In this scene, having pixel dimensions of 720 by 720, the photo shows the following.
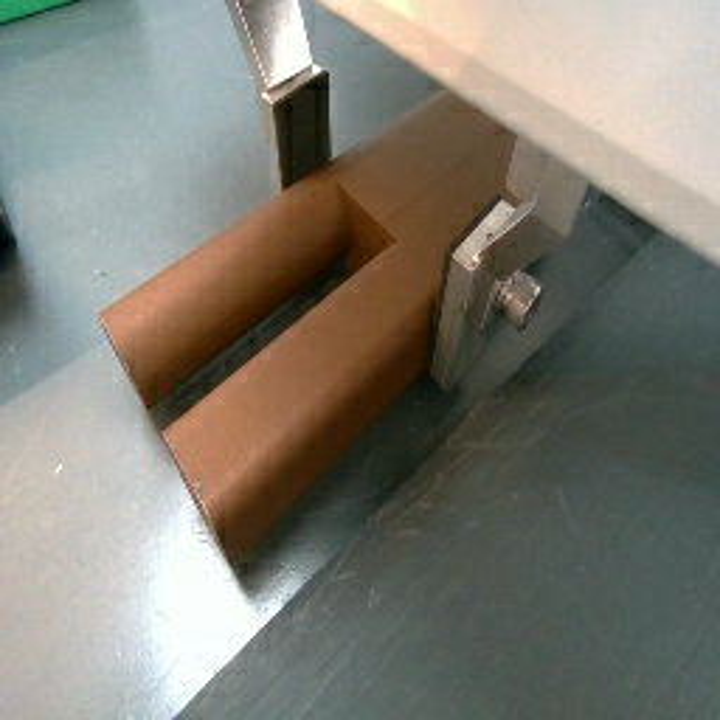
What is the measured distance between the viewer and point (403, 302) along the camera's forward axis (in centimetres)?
11.9

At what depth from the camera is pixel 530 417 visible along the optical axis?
11.3 cm

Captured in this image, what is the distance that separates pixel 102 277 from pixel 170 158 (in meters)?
0.054

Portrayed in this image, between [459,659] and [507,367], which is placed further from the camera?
[507,367]

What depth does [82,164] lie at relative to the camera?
0.185m

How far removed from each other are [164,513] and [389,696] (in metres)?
0.077

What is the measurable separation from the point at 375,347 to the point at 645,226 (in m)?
0.145

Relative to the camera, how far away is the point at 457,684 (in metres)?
0.069

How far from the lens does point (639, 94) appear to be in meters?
0.059

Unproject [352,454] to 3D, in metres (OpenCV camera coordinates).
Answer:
(0.000, 0.021, 0.132)

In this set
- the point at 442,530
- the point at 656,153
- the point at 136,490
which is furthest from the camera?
the point at 136,490

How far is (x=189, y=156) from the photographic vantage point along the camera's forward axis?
0.191 metres

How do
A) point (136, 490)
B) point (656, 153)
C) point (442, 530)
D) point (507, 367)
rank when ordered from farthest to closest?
1. point (507, 367)
2. point (136, 490)
3. point (442, 530)
4. point (656, 153)

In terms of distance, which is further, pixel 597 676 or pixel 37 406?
pixel 37 406

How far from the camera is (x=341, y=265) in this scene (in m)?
0.161

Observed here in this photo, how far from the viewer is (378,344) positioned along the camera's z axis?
114 millimetres

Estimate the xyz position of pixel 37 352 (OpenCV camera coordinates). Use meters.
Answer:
(-0.103, -0.002, 0.143)

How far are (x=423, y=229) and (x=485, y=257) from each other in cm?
3.3

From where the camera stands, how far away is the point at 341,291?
0.123 meters

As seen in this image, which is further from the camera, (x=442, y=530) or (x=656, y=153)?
(x=442, y=530)

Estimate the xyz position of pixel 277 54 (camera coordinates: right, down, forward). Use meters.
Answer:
(-0.023, -0.071, 0.135)

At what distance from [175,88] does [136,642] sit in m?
0.189

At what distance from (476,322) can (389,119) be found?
12.5 centimetres
